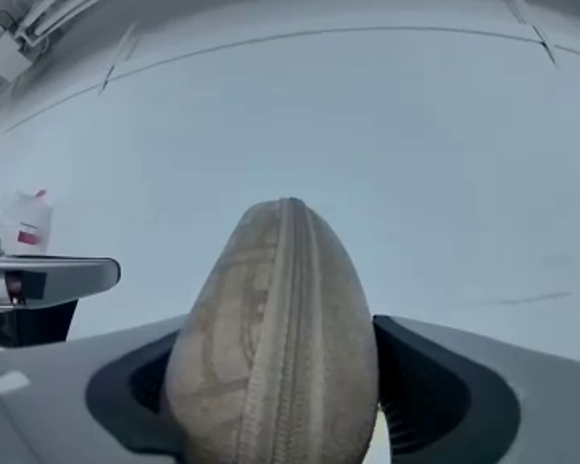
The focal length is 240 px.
Which object, the point at [134, 282] or the point at [166, 18], has more distance to the camera?
Answer: the point at [166, 18]
Which object, the point at [347, 134] or the point at [342, 10], has more distance to the camera?
Answer: the point at [342, 10]
What's the camera depth reading for the point at [290, 89] in centimeters?
Answer: 79.7 cm
please estimate depth for the point at [245, 71]
I need it in centimeters.
Answer: 86.0 cm
Tell me the distance between the camera and the point at [314, 4]. I need it in centimeters.
Answer: 90.8 cm
How far is the point at [166, 18] located from the point at [347, 134] in centimeters?
Answer: 156.4 cm
